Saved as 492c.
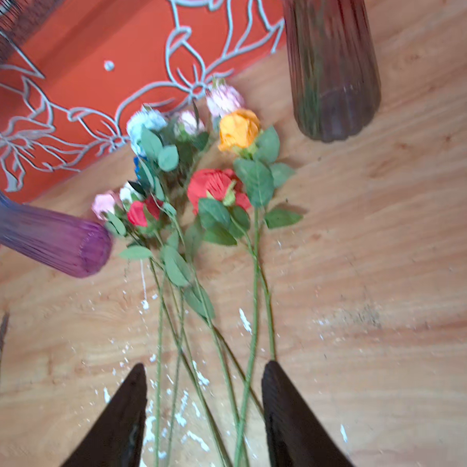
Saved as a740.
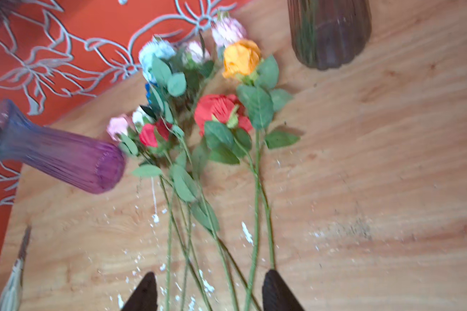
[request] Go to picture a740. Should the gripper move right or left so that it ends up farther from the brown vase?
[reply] left
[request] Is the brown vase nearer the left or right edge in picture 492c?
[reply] right
